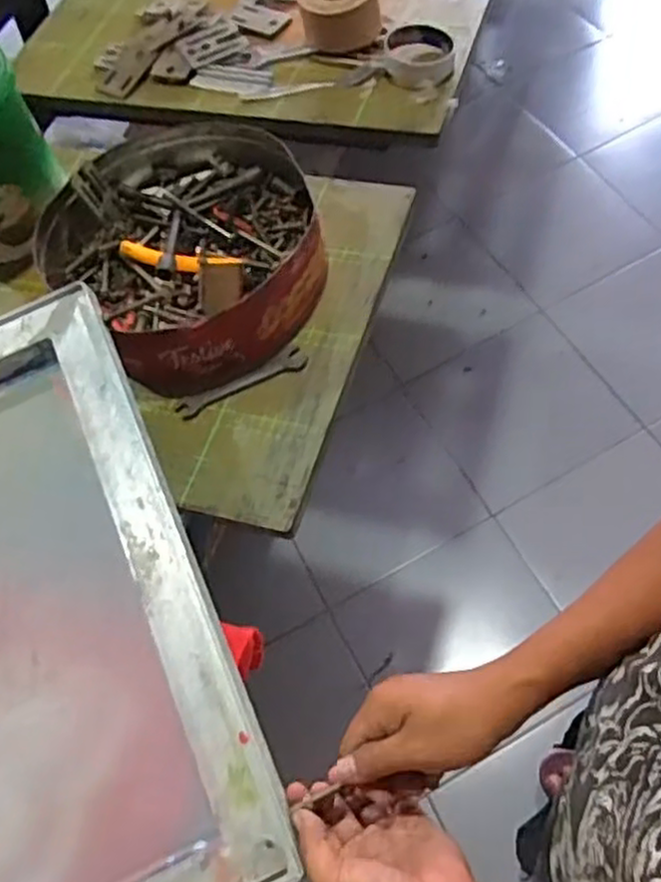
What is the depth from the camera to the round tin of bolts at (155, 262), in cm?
71.0
